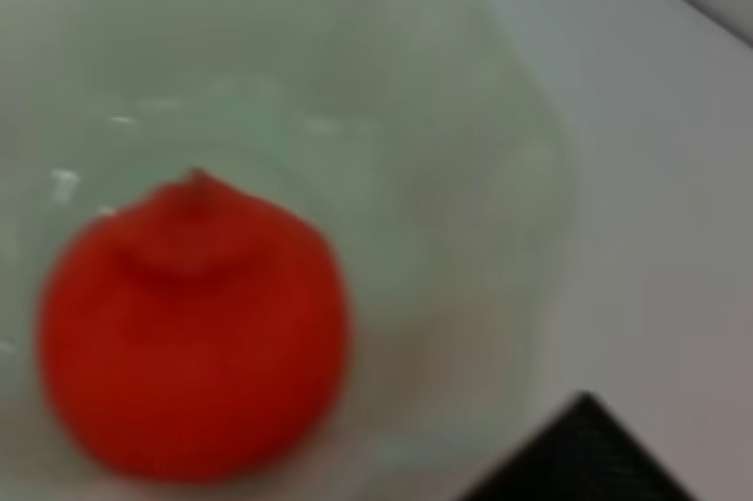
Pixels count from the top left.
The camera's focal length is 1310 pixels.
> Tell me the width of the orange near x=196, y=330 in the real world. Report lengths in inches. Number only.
3
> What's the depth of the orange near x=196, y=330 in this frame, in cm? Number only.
33
